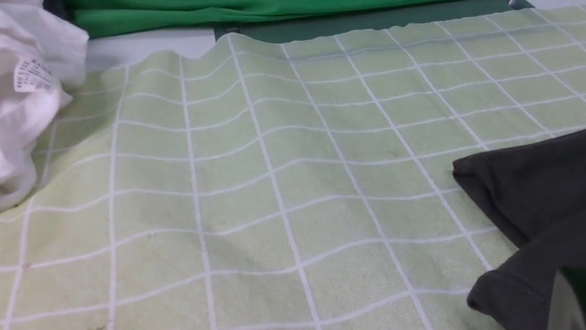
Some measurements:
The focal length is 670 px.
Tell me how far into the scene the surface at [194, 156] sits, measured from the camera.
45.0cm
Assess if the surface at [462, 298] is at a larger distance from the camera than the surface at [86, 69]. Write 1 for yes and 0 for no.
0
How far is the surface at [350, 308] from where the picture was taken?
33.0cm
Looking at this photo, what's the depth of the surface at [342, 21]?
61.6cm
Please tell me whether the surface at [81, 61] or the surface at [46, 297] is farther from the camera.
The surface at [81, 61]
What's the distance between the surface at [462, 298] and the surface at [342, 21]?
35.1cm
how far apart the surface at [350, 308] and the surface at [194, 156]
17.0cm
